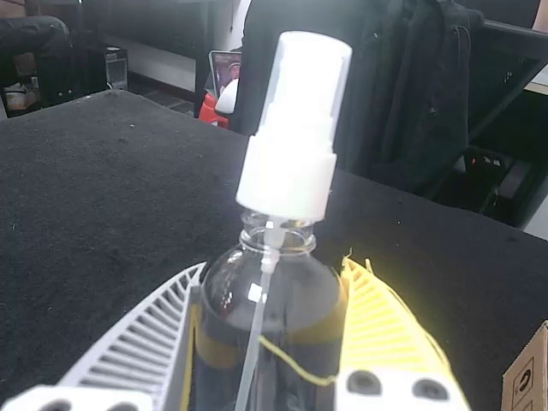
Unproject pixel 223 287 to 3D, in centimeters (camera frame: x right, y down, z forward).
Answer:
(-1.1, 2.3, 10.5)

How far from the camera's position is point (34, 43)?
171.4 centimetres

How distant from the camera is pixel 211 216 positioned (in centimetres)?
38.9

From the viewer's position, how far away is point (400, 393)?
0.073m

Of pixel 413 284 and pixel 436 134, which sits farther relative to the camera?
pixel 436 134

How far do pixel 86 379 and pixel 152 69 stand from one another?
2563 millimetres

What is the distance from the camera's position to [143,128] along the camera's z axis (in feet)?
1.732

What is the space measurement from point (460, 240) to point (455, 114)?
0.786 feet

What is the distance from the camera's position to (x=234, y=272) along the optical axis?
10.6cm

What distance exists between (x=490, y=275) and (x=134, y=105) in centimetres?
50.9

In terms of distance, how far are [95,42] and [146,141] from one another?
6.039ft

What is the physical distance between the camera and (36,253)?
317 mm

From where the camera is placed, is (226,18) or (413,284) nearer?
(413,284)

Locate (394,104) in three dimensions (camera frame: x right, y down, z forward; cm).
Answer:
(19.6, -14.6, 58.8)

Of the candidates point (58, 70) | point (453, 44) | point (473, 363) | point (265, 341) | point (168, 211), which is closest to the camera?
point (265, 341)

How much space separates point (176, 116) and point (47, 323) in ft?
1.220

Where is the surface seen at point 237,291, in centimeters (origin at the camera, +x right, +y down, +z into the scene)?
(-0.7, 2.4, 10.2)

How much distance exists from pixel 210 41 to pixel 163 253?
2055mm

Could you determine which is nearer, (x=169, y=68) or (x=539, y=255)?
(x=539, y=255)

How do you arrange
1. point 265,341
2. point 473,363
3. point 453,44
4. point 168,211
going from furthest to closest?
point 453,44 → point 168,211 → point 473,363 → point 265,341

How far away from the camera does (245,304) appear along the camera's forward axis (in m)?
0.100

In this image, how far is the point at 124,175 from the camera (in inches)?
16.76

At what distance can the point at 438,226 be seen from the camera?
1.441 feet
